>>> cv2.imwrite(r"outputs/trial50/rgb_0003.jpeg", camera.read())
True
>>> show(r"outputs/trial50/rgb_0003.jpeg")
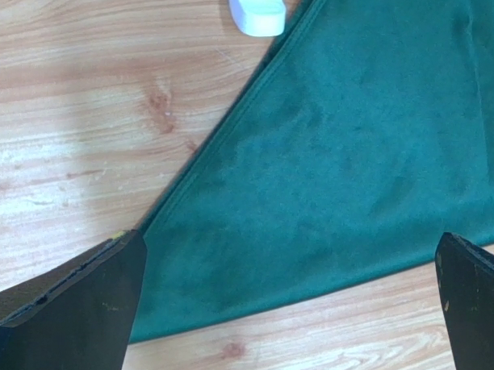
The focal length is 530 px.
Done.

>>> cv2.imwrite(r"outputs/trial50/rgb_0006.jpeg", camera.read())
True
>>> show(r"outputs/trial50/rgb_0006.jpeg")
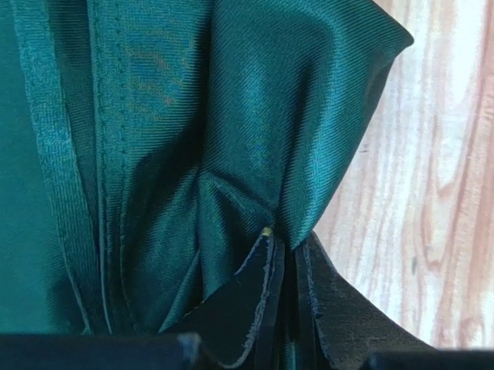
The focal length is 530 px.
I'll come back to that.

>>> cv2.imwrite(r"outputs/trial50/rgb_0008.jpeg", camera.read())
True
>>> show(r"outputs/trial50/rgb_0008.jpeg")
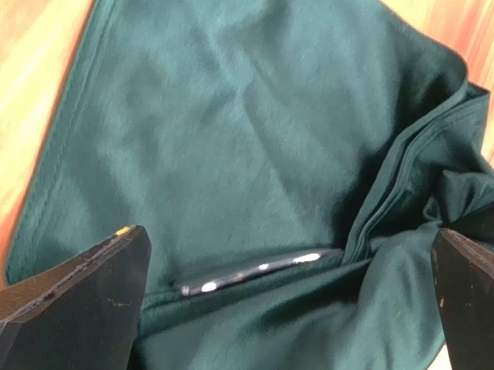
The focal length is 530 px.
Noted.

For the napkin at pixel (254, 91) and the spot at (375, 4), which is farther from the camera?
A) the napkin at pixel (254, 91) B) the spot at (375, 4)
B
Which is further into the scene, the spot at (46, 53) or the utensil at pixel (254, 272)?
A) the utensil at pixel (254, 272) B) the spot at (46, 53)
A
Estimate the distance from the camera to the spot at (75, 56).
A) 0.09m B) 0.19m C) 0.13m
B
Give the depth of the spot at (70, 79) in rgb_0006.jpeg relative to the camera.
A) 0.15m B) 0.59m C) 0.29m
A
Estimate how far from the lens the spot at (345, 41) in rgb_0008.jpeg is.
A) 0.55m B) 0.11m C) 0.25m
C
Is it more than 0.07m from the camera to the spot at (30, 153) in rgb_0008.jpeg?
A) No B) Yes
B
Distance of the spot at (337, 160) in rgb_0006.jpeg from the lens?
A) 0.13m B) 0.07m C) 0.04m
A
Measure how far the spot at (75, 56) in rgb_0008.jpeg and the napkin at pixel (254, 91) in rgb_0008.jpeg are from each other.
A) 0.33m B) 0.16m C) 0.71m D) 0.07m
D
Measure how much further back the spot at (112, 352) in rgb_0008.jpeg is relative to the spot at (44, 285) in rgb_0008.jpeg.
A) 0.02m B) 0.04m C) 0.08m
A
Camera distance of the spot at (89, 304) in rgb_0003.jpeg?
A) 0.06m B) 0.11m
B
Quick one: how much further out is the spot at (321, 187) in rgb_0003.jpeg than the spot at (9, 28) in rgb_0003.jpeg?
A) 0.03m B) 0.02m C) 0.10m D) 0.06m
D
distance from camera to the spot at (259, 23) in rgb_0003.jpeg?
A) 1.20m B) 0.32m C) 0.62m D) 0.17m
B
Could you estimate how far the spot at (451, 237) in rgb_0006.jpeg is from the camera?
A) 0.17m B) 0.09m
A
